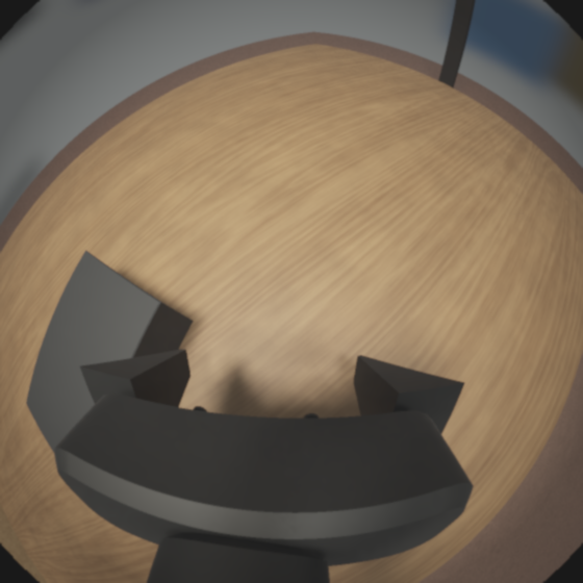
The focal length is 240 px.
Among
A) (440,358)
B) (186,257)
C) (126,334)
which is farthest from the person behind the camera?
(186,257)

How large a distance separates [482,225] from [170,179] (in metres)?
0.366

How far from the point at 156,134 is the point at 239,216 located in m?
0.294

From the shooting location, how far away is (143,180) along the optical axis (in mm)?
260

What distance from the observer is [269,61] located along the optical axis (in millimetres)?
419

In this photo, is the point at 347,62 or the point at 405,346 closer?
the point at 405,346

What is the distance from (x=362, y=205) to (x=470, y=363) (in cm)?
16.8

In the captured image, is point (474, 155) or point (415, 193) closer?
point (415, 193)

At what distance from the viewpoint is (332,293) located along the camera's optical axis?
17.9cm

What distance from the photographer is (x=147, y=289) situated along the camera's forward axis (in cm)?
19.5

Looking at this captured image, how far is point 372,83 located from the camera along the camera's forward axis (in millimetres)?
324

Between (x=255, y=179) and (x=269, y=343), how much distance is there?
16.8 centimetres

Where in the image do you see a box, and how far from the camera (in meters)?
(93,335), 0.131 meters

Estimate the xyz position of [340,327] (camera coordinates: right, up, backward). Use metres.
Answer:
(0.036, -0.026, -0.169)

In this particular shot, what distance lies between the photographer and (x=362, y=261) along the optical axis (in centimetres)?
18.6

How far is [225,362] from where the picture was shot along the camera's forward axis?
16.7 cm

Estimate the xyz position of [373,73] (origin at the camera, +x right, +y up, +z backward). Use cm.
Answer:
(18.1, 48.4, -35.2)

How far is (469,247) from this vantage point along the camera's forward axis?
0.183 m
